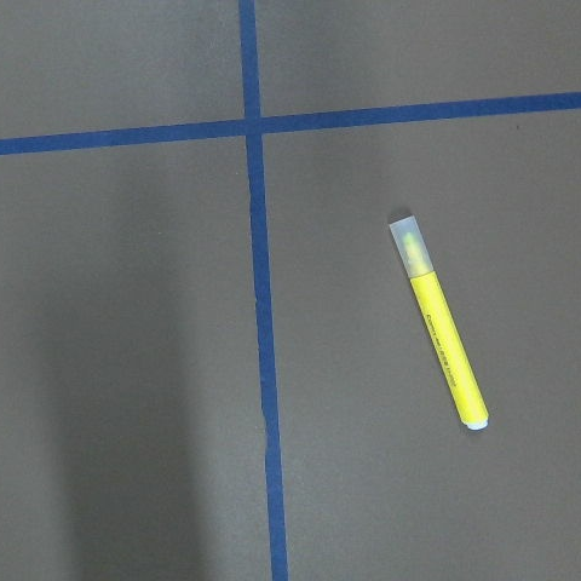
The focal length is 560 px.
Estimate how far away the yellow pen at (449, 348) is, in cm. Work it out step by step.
Real span ≈ 13.4 cm
Edge pixels: (401, 219), (479, 429)
Span in the image = sqrt((479 - 401)^2 + (429 - 219)^2) = 224 px
Distance from the camera = focal length * real span / span in the image = 560 * 13.4 / 224 = 33.5 cm
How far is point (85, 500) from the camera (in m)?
0.362
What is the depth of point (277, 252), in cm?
35.1
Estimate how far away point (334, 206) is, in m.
0.348
